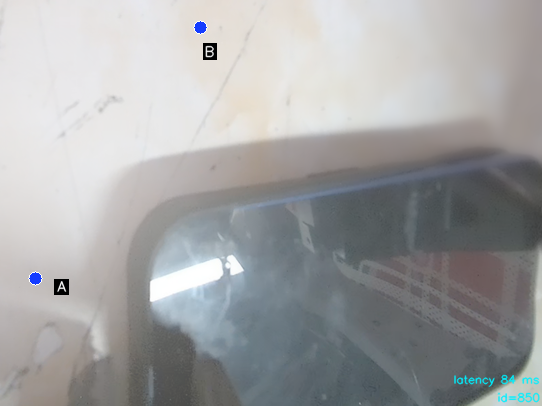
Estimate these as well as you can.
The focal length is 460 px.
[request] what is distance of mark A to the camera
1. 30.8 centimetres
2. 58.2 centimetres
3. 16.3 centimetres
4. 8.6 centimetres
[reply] 4. 8.6 centimetres
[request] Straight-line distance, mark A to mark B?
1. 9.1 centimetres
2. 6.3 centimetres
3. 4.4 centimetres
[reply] 2. 6.3 centimetres
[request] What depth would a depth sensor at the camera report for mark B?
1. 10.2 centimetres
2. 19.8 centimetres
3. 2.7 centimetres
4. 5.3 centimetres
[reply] 1. 10.2 centimetres
